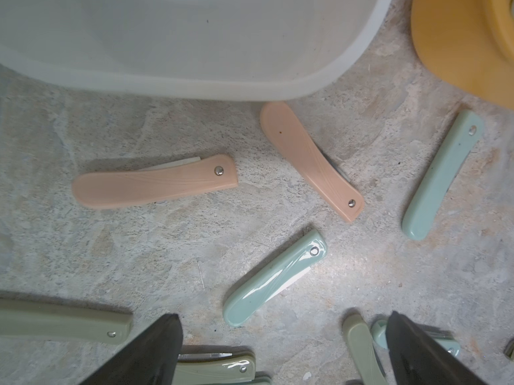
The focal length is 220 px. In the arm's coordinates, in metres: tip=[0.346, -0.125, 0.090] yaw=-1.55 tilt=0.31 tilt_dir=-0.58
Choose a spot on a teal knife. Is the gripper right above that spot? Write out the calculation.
Teal knife: pixel (288, 268)
Spot straight below the gripper: (267, 241)
Error right in the image ≈ 0.014 m
Error up in the image ≈ -0.017 m
Image right, in the arm's axes = (cos(yaw), sin(yaw)) = (cos(-1.55), sin(-1.55)) = (0.021, -1.000)
Image up, in the arm's axes = (-sin(yaw), cos(yaw)) = (1.000, 0.021)
Move = error right * image right + error up * image up = 0.014 * (0.021, -1.000) + (-0.017) * (1.000, 0.021) = (-0.017, -0.014) m
New position = tip + move = (0.346, -0.125) + (-0.017, -0.014) = (0.329, -0.139) m
Length of the move = sqrt((-0.017)^2 + (-0.014)^2) = 0.022 m
Lined up (within 0.02 m)? 0.022 >= 0.02, so no
